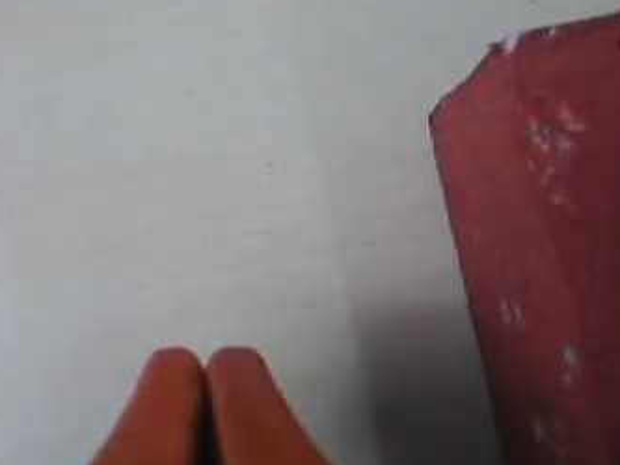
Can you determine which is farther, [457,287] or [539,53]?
[457,287]

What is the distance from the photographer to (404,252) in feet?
0.56

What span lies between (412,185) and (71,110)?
2.56 inches

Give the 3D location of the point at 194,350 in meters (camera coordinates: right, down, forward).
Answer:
(-0.021, 0.021, 0.163)

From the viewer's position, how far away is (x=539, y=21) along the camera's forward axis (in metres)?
0.18

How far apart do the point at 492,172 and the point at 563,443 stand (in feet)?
0.13

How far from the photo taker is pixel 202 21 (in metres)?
0.17

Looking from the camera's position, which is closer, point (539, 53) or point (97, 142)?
point (539, 53)

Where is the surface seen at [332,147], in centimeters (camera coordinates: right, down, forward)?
(0.4, -1.6, 17.1)

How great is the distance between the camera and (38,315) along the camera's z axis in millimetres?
162

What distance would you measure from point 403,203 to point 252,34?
4.3 cm

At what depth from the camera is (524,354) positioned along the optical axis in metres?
0.14

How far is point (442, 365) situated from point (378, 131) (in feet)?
0.14

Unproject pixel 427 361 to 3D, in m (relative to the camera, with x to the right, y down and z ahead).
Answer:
(0.020, 0.023, 0.167)

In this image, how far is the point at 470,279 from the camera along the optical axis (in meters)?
0.17

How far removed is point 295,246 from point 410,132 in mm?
30

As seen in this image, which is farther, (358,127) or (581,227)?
(358,127)

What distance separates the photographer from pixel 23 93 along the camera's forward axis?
0.552 feet

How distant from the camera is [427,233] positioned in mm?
170

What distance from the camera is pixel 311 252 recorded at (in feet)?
0.55

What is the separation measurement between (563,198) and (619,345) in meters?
0.02
